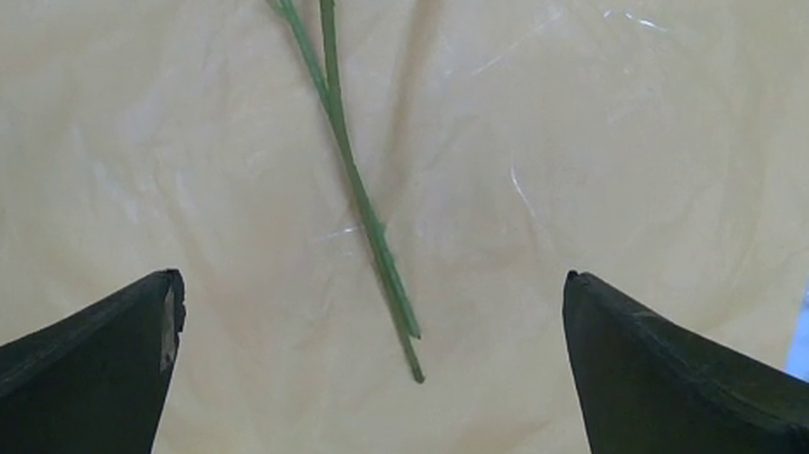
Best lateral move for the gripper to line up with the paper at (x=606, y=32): right.
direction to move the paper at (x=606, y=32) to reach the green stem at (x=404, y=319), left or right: left
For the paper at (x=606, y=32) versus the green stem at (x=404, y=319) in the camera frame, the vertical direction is up.
